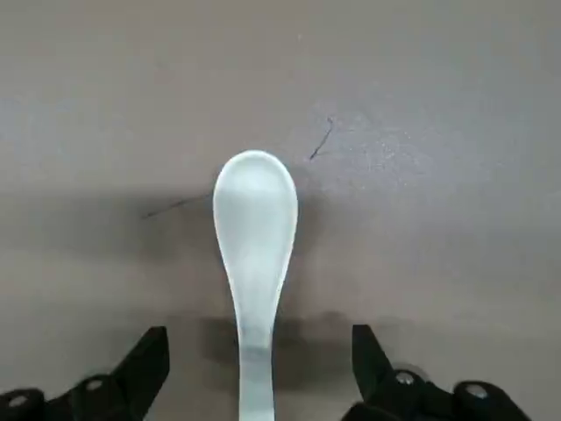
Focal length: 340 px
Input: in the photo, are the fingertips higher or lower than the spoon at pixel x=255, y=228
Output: lower
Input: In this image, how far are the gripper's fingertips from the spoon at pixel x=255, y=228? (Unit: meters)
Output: approx 0.050 meters
